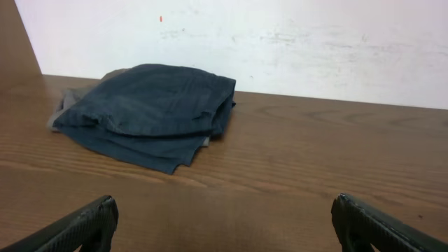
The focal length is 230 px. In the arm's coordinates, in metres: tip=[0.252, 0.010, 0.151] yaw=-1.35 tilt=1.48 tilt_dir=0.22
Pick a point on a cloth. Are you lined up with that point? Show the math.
Cloth: at (147, 116)
Spot straight below the gripper: below the image
Error right in the image ≈ -0.119 m
Error up in the image ≈ 0.257 m
Image right, in the arm's axes = (cos(yaw), sin(yaw)) = (cos(-1.35), sin(-1.35)) = (0.219, -0.976)
Image up, in the arm's axes = (-sin(yaw), cos(yaw)) = (0.976, 0.219)
Move = error right × image right + error up × image up = -0.119 × (0.219, -0.976) + 0.257 × (0.976, 0.219) = (0.225, 0.172) m
New position = tip + move = (0.252, 0.010) + (0.225, 0.172) = (0.477, 0.182) m
Length of the move = √(0.225² + 0.172²) = 0.283 m
Lined up (within 0.02 m)? 0.283 ≥ 0.02, so no
